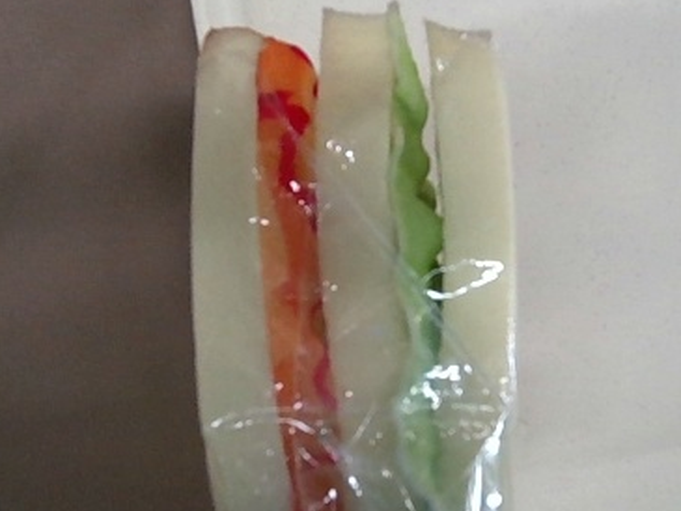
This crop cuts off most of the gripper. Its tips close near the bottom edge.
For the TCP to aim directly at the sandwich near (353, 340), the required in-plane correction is 0.1 centimetres left and 5.2 centimetres up.
